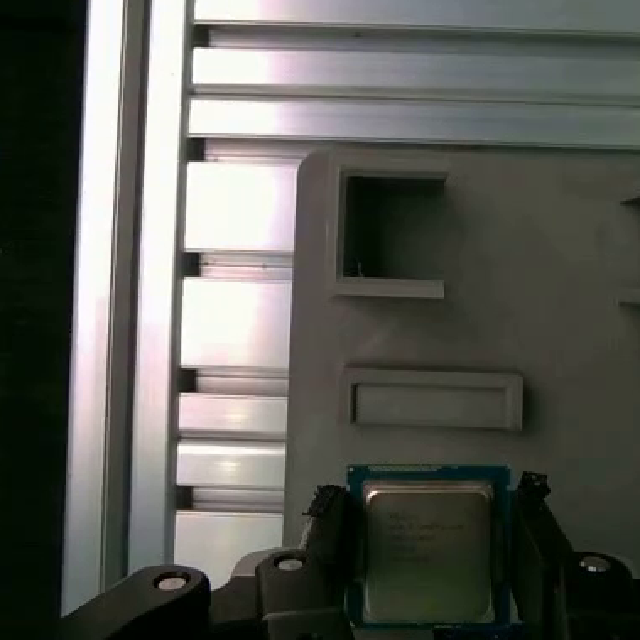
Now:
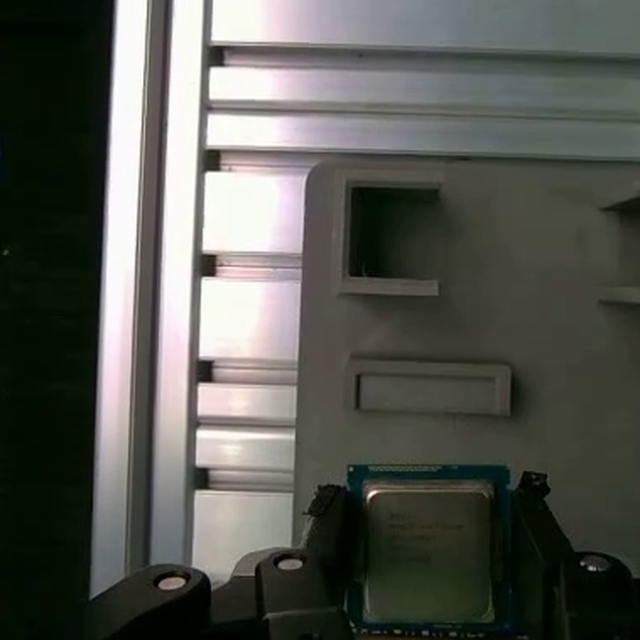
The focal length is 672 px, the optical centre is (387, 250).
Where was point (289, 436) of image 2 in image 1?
[279, 451]
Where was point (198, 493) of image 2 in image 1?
[179, 514]
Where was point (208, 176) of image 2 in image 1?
[191, 167]
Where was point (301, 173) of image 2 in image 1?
[292, 163]
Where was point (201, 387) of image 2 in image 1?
[183, 398]
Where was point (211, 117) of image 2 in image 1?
[195, 102]
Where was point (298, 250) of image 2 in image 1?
[289, 248]
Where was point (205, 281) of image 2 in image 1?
[187, 281]
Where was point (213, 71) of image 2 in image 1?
[197, 53]
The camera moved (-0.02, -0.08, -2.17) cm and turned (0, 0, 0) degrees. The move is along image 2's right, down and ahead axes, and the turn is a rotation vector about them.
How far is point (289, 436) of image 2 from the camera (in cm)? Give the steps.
In image 1: (279, 451)
Lens distortion: small
With the camera's turn undone = (279, 451) rotated by (0, 0, 0) degrees = (279, 451)
Shift in y = 451 - 436 = 15 px
Pixels from centre = 451 - 250 = 201 px
Depth = (focal length * move down - pixels from centre * move ahead) / shift = (672 * (-0.08) - 201 * (-2.17)) / 15 = (-53.76 - (-436.17)) / 15 = 382.41 / 15 = 25.5 cm
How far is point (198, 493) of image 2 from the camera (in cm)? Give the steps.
In image 1: (179, 514)
Lens distortion: small
With the camera's turn undone = (179, 514) rotated by (0, 0, 0) degrees = (179, 514)
Shift in y = 514 - 493 = 21 px
Pixels from centre = 514 - 250 = 264 px
Depth = (focal length * move down - pixels from centre * move ahead) / shift = (672 * (-0.08) - 264 * (-2.17)) / 21 = (-53.76 - (-572.88)) / 21 = 519.12 / 21 = 24.7 cm
